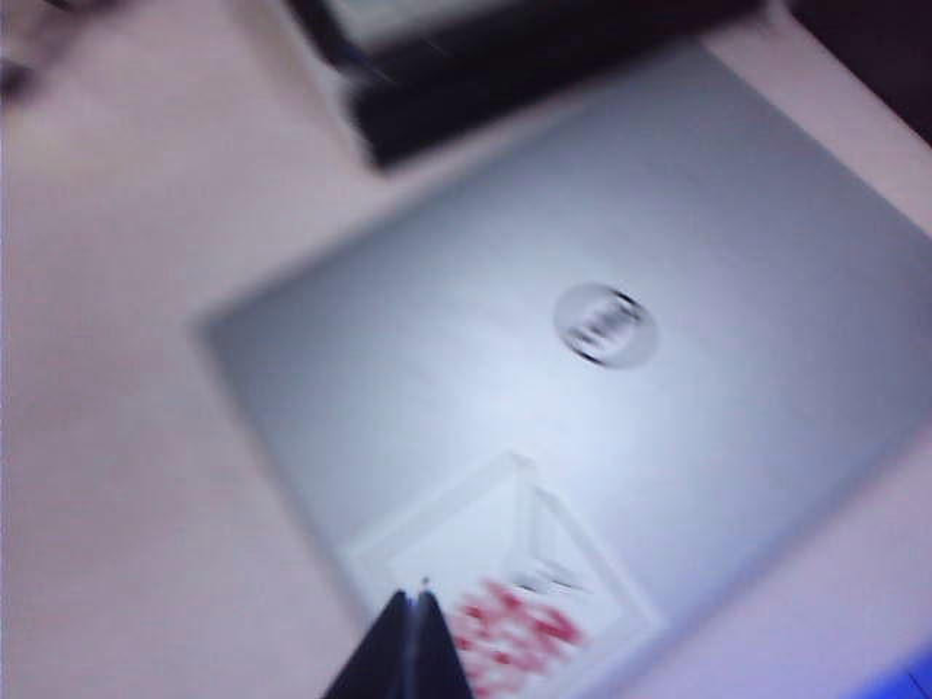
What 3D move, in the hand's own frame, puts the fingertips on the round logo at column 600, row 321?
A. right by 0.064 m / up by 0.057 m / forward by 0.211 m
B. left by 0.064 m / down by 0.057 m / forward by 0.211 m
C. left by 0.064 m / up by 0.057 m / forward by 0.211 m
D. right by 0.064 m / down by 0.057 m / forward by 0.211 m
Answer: D.
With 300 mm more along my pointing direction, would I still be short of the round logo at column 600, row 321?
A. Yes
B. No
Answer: B.
